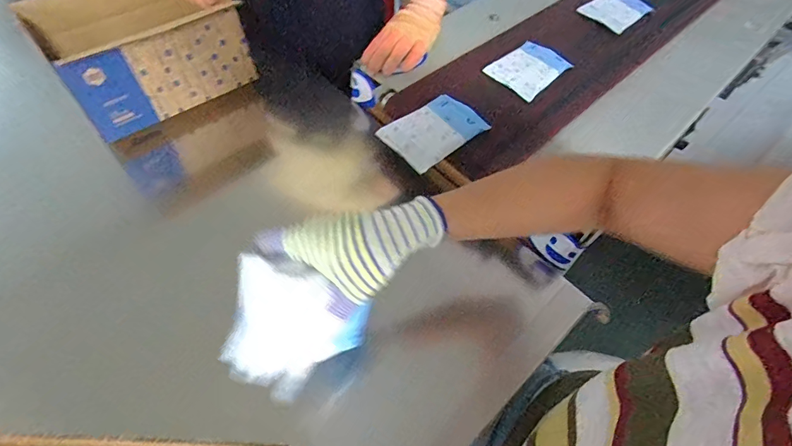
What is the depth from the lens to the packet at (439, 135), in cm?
56.6
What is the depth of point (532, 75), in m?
0.661
